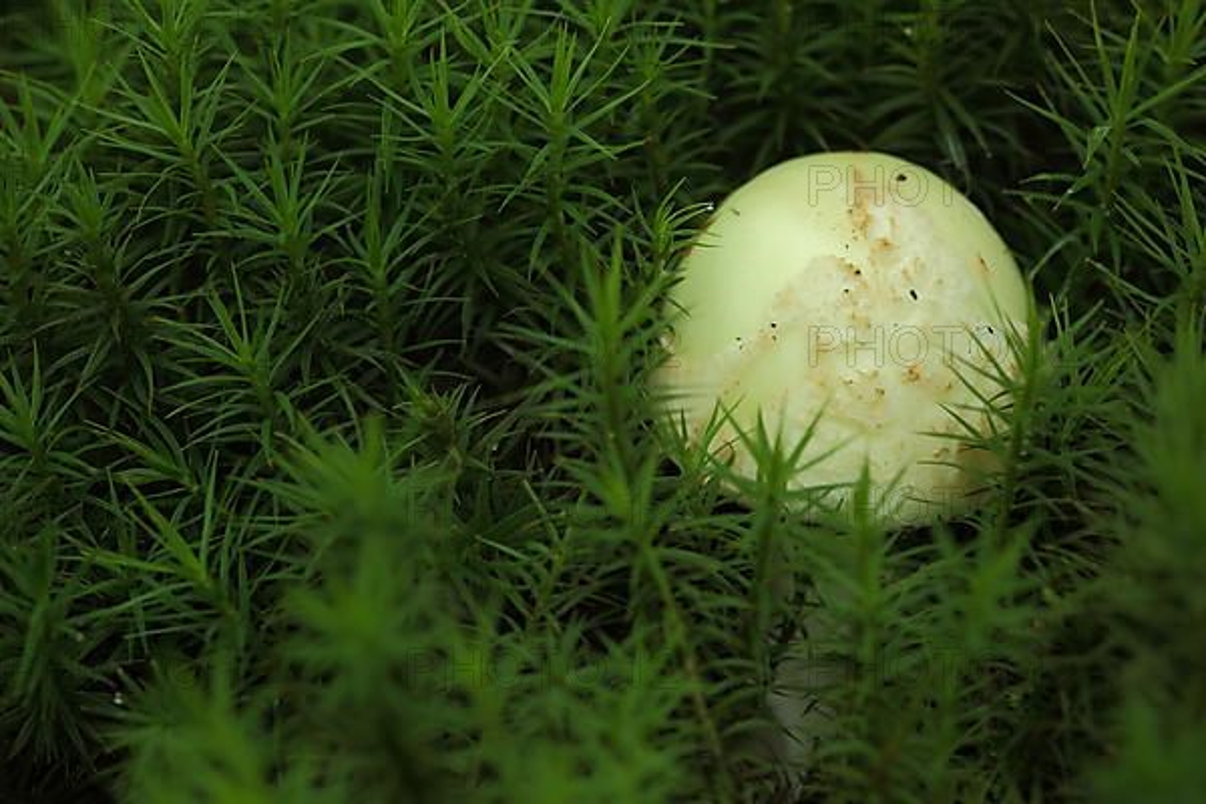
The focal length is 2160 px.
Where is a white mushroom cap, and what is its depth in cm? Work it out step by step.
Pixel: (845, 326)
Edges: (728, 197), (981, 483)
Span in the image = sqrt((981 - 728)^2 + (483 - 197)^2) = 382 px
Actual span ≈ 4.9 cm
Distance = focal length * actual span / span in the image = 2160 * 4.9 / 382 = 27.7 cm
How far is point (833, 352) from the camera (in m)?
0.27
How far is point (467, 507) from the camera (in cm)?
28.1
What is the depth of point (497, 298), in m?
0.30
